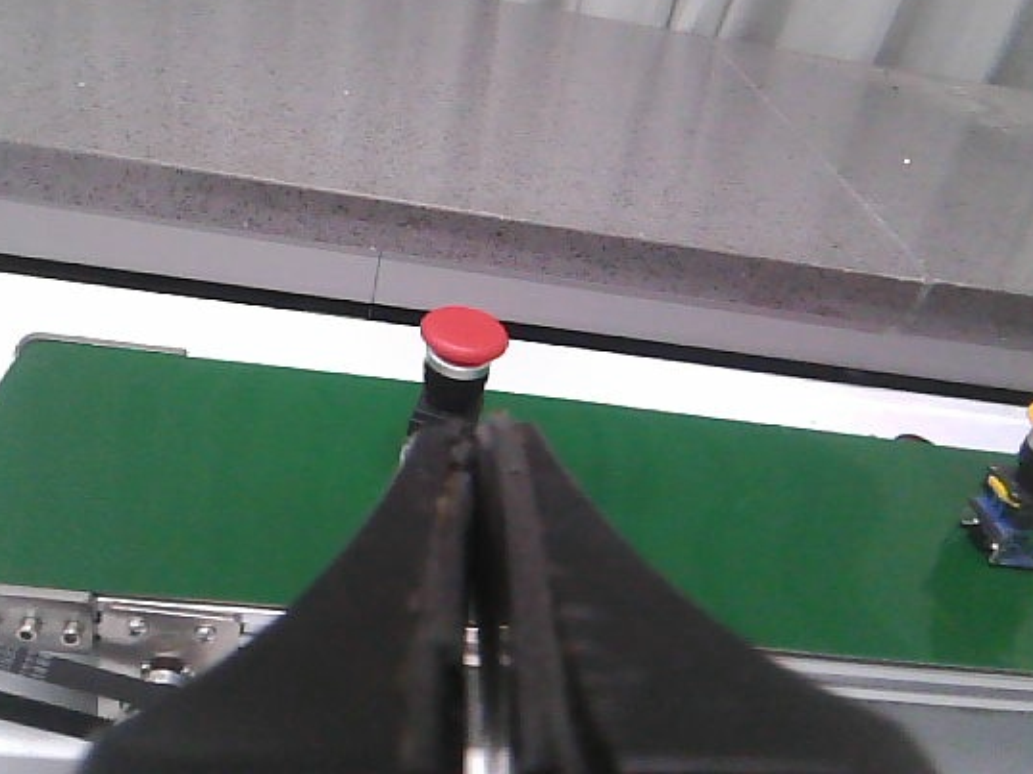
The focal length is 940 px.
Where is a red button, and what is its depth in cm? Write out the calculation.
Pixel: (465, 337)
Edges: (423, 336), (507, 336)
Size in the image = 507 - 423 = 84 px
Real size ≈ 3.5 cm
Distance = focal length × real size / size in the image = 940 × 3.5 / 84 = 39.2 cm
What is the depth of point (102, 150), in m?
0.595
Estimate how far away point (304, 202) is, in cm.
61.2
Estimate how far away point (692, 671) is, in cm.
6.5
